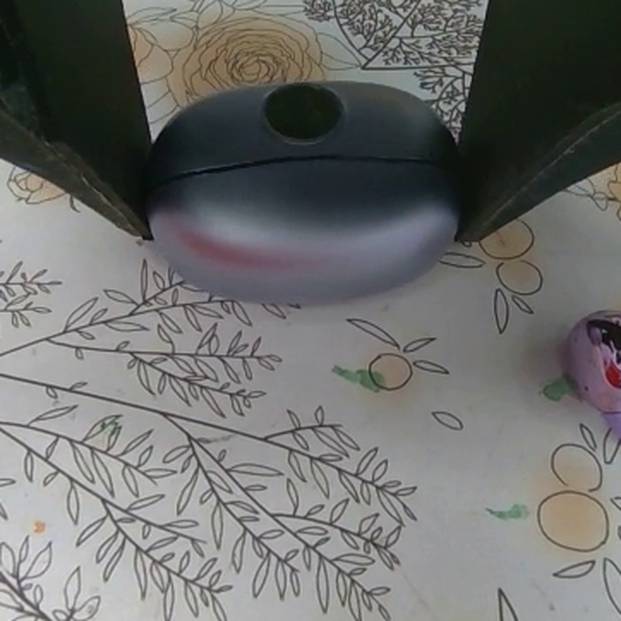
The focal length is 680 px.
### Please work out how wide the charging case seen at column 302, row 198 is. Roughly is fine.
Width-wise, the charging case seen at column 302, row 198 comes in at 62 mm.

